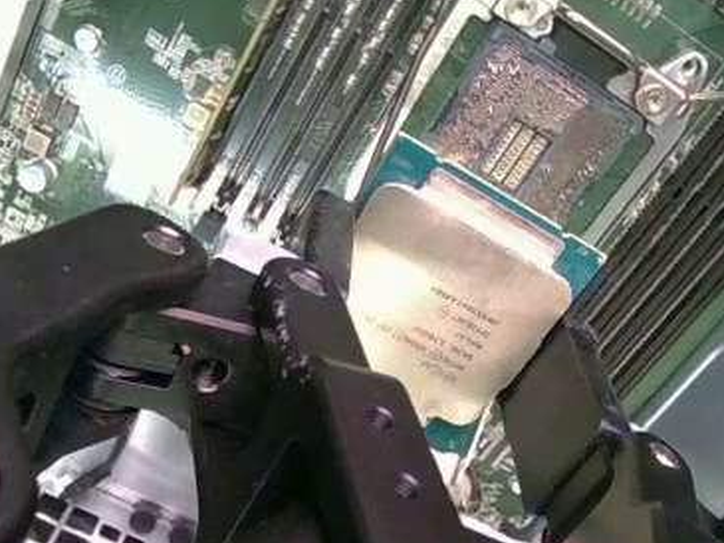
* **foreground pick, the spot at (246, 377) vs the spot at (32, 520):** The spot at (32, 520)
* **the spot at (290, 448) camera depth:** 8.8 cm
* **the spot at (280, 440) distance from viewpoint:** 9.0 cm
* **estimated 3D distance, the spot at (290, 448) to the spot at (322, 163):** 16.3 cm
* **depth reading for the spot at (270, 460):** 9.1 cm
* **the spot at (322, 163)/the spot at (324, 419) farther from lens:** The spot at (322, 163)
